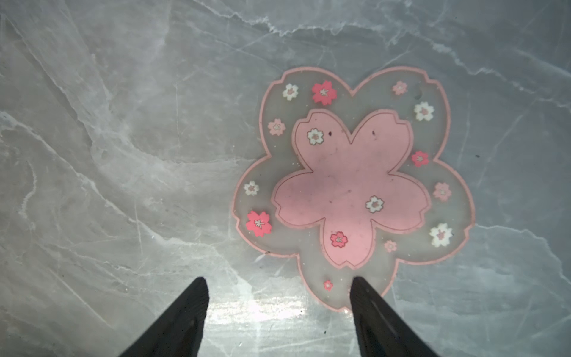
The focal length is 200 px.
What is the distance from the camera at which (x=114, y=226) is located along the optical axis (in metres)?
0.146

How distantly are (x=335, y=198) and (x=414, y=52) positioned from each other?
0.328 ft

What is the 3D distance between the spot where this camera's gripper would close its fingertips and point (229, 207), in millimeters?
62

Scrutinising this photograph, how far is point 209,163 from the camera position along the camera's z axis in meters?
0.138

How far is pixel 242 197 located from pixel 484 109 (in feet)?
0.535

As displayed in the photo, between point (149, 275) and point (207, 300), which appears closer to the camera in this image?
point (207, 300)

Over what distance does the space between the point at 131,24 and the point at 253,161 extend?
123 millimetres

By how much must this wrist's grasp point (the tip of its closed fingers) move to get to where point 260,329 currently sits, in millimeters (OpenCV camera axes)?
(-12, 54, 49)

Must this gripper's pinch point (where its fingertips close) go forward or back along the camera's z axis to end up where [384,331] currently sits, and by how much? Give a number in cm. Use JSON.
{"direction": "back", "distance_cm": 2.8}

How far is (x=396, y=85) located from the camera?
0.128m

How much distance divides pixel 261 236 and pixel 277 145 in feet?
0.195

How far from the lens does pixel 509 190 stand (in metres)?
0.127

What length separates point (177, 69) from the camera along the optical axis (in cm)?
13.8

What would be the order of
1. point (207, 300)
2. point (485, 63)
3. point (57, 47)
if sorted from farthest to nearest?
point (57, 47) → point (485, 63) → point (207, 300)

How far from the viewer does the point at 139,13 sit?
0.454ft

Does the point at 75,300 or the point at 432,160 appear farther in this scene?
the point at 75,300

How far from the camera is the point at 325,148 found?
0.133 meters

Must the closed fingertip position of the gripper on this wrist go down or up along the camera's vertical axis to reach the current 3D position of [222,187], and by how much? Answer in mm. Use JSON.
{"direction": "up", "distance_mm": 41}

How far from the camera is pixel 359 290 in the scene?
85 millimetres

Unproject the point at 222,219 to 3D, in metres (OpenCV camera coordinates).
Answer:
(-0.039, 0.030, 0.139)

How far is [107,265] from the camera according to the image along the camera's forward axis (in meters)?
0.148

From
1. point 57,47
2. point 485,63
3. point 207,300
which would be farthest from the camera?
point 57,47

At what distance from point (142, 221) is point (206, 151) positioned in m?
0.068

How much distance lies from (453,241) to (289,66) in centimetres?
15.2

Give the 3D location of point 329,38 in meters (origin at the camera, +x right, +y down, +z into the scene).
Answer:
(0.033, -0.082, 0.130)

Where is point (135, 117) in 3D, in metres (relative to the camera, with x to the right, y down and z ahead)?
(-0.101, -0.036, 0.142)

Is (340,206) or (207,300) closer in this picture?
(207,300)
